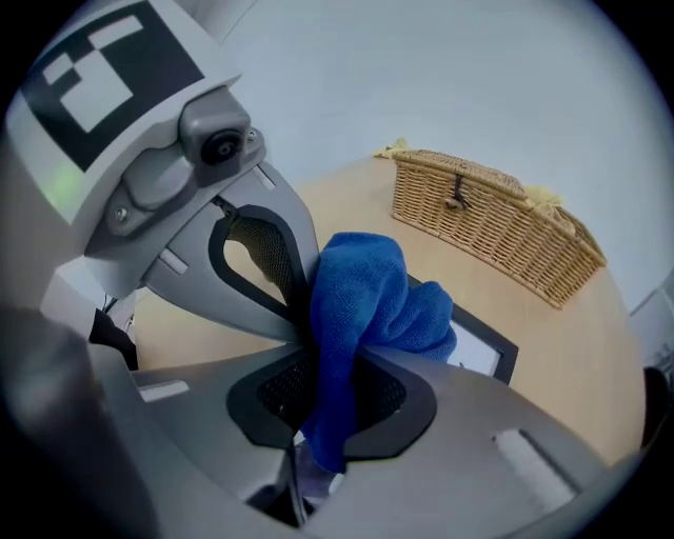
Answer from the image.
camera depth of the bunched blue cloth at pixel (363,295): 97 mm
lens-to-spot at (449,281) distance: 153 mm
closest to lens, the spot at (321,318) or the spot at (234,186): The spot at (234,186)
